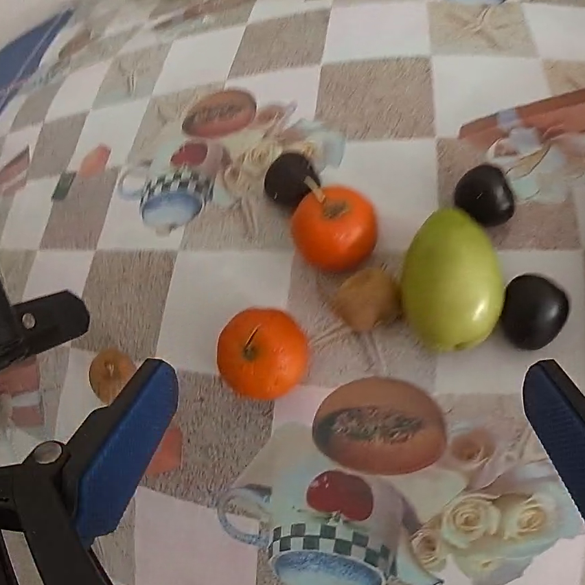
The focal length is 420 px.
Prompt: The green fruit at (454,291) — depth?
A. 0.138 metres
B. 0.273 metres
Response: A

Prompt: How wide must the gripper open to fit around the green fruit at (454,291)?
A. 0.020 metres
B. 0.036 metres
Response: B

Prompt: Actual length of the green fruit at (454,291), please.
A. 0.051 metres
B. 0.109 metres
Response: A

